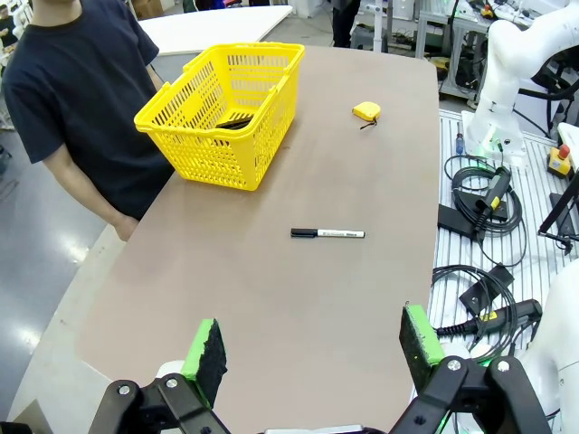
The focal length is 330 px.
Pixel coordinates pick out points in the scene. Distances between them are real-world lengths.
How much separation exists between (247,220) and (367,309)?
28.6cm

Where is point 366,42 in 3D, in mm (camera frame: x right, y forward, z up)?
(663, 2412, 1480)

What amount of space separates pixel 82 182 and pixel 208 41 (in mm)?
913

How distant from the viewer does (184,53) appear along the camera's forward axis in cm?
126.8

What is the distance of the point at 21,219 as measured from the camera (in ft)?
6.70

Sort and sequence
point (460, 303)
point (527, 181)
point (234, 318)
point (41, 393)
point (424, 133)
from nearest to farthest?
1. point (234, 318)
2. point (460, 303)
3. point (424, 133)
4. point (527, 181)
5. point (41, 393)

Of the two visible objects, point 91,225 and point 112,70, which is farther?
point 91,225

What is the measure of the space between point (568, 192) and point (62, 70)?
3.664 feet

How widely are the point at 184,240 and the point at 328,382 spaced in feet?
1.25

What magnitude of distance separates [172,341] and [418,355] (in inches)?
19.35

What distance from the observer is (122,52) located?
662 millimetres

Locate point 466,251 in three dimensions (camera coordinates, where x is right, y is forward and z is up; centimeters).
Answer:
(43.3, 71.0, -7.8)

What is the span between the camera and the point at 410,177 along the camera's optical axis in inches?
26.30

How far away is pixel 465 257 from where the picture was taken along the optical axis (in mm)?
701

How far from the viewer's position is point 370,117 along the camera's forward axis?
77.6cm

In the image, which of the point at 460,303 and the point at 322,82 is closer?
the point at 460,303

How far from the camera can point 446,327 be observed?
1.967 ft

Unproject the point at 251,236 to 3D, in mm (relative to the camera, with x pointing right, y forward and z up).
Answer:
(-67, 616, -32)

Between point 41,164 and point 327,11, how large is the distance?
389.3 centimetres

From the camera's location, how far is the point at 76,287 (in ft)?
5.18

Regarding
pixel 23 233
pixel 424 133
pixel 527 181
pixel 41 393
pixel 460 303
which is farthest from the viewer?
pixel 23 233

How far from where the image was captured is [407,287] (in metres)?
0.52

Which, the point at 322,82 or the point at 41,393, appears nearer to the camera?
the point at 322,82
